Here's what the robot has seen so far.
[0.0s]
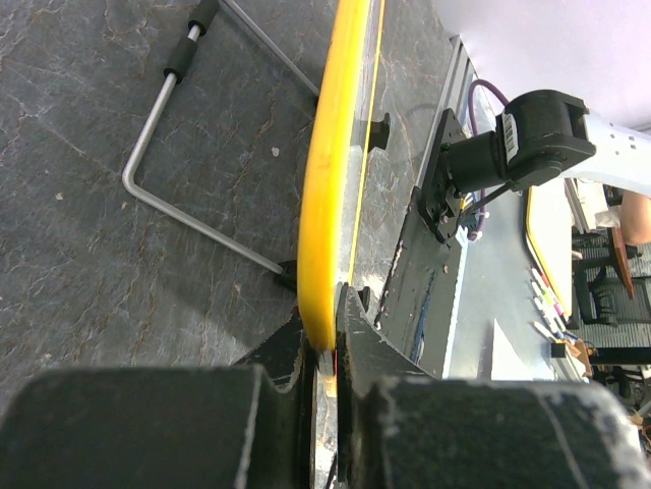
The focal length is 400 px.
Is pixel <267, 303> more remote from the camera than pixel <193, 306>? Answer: yep
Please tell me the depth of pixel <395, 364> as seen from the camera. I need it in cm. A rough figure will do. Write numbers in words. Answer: eight centimetres
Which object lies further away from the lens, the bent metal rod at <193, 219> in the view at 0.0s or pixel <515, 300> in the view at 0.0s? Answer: pixel <515, 300> in the view at 0.0s
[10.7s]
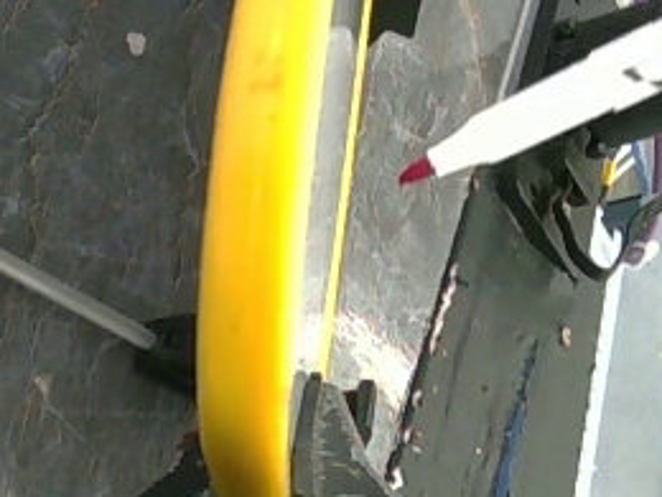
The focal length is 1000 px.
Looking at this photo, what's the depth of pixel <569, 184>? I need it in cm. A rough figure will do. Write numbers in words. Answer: forty-six centimetres
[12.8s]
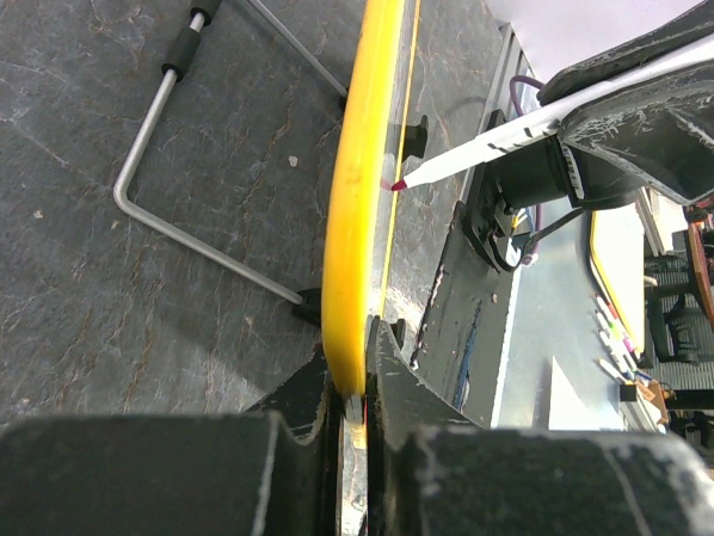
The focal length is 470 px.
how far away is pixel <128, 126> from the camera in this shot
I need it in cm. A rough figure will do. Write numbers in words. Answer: twenty centimetres
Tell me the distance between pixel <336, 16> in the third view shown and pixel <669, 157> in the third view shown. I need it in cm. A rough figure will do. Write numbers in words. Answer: twenty-four centimetres
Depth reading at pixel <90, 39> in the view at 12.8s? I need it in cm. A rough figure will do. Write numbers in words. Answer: nineteen centimetres
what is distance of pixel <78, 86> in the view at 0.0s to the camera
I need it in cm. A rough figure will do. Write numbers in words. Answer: eighteen centimetres
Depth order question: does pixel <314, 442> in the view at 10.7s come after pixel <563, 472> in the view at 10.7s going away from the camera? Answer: nope
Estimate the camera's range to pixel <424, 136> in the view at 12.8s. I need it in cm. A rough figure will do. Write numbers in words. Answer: thirty-five centimetres
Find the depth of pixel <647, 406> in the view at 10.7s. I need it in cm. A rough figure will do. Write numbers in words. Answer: fifty-one centimetres
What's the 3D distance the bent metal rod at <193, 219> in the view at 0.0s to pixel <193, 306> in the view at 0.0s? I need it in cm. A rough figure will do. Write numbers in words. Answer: five centimetres
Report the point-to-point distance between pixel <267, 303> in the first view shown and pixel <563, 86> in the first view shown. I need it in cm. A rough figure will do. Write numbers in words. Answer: seventy-two centimetres
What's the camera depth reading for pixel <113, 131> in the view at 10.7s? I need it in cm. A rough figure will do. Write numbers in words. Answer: twenty-six centimetres
